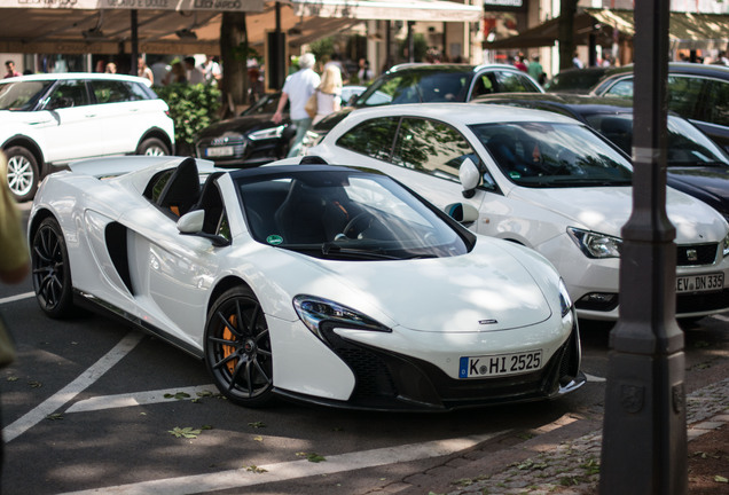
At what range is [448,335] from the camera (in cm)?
574

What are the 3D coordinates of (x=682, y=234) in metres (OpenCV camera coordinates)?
(2.18, -0.09, 7.93)

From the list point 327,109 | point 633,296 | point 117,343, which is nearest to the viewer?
point 633,296

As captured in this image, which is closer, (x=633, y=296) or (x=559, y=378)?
(x=633, y=296)

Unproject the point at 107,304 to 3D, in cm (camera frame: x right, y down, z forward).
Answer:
(-171, 38, 769)

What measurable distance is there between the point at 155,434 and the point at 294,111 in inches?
504

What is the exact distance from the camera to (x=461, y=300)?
5984 mm

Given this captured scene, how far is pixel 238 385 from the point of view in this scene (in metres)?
6.36

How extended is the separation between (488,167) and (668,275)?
4376mm

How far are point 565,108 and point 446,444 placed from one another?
573cm

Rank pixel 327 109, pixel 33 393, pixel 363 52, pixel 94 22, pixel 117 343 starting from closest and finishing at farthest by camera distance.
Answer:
pixel 33 393 < pixel 117 343 < pixel 327 109 < pixel 94 22 < pixel 363 52

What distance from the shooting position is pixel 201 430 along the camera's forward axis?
19.6 feet

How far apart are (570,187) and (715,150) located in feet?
9.71

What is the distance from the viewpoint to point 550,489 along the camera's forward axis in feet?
15.5

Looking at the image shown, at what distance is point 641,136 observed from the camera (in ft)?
14.5

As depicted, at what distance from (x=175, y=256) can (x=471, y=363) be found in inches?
84.7

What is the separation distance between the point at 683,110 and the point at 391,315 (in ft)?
28.8

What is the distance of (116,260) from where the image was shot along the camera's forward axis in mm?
7602

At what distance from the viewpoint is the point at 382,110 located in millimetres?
10164

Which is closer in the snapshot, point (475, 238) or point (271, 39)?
point (475, 238)

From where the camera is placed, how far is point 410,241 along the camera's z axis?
22.1 ft

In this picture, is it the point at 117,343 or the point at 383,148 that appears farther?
the point at 383,148

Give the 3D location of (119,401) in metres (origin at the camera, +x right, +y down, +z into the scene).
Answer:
(-1.37, 0.87, 6.50)
